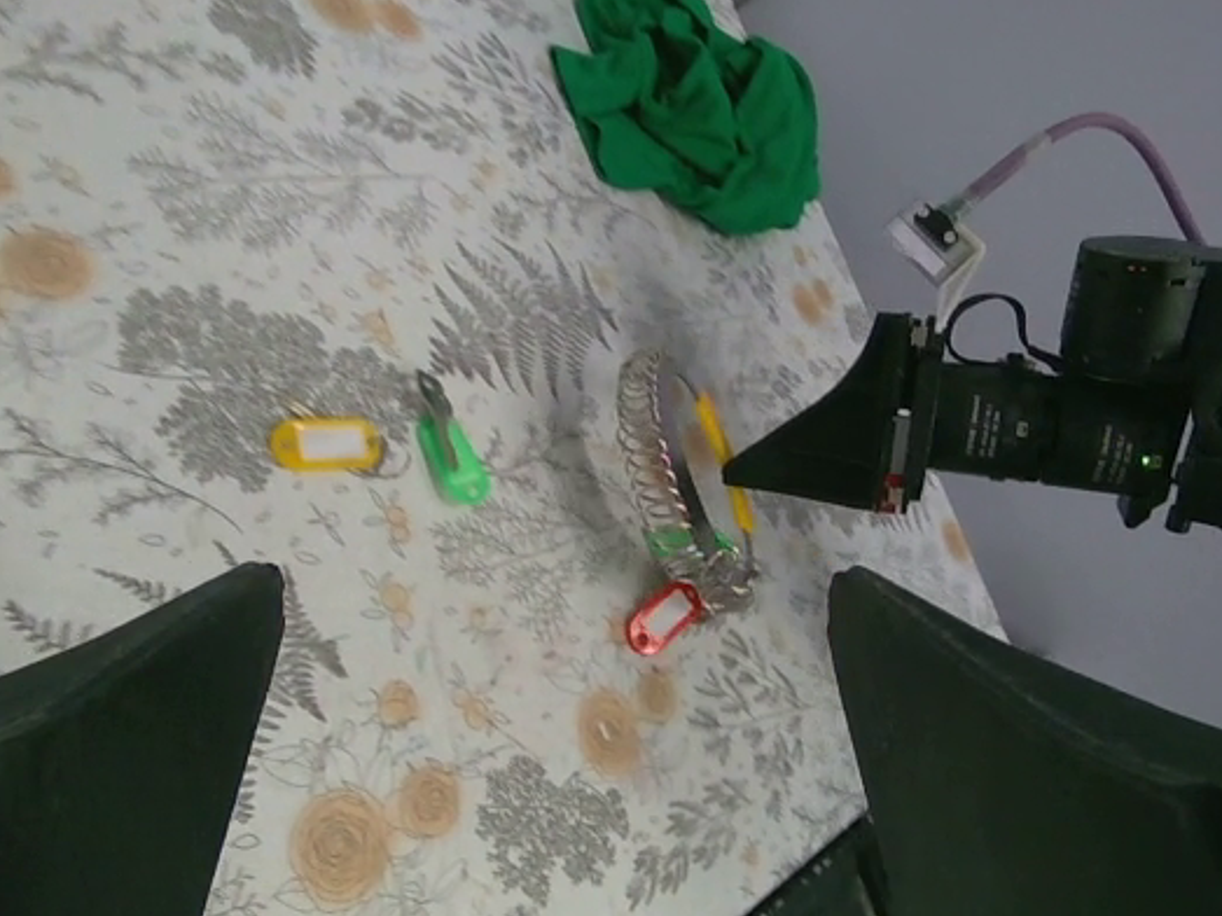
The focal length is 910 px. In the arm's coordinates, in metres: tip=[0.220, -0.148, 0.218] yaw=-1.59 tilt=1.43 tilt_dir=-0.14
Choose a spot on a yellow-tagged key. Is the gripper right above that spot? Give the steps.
Yellow-tagged key: pixel (325, 440)
Where the gripper would land: (122, 758)
Offset right in the picture: about 0.050 m
Offset up in the picture: about 0.134 m
Picture right, in the arm's axes = (cos(yaw), sin(yaw)) = (cos(-1.59), sin(-1.59)) = (-0.019, -1.000)
Picture up, in the arm's axes = (-sin(yaw), cos(yaw)) = (1.000, -0.019)
Move = offset right * picture right + offset up * picture up = 0.050 * (-0.019, -1.000) + 0.134 * (1.000, -0.019) = (0.133, -0.053) m
New position = tip + move = (0.220, -0.148) + (0.133, -0.053) = (0.353, -0.201) m
Length of the move = sqrt(0.133^2 + (-0.053)^2) = 0.143 m
Lined up (within 0.02 m)? 0.143 >= 0.02, so no
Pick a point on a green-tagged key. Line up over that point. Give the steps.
Green-tagged key: pixel (449, 461)
Where the gripper would land: (122, 758)
Offset right in the picture: about 0.108 m
Offset up in the picture: about 0.143 m
Picture right, in the arm's axes = (cos(yaw), sin(yaw)) = (cos(-1.59), sin(-1.59)) = (-0.019, -1.000)
Picture up, in the arm's axes = (-sin(yaw), cos(yaw)) = (1.000, -0.019)
Move = offset right * picture right + offset up * picture up = 0.108 * (-0.019, -1.000) + 0.143 * (1.000, -0.019) = (0.141, -0.111) m
New position = tip + move = (0.220, -0.148) + (0.141, -0.111) = (0.361, -0.259) m
Length of the move = sqrt(0.141^2 + (-0.111)^2) = 0.179 m
Lined up before moving (within 0.02 m)? 0.179 >= 0.02, so no
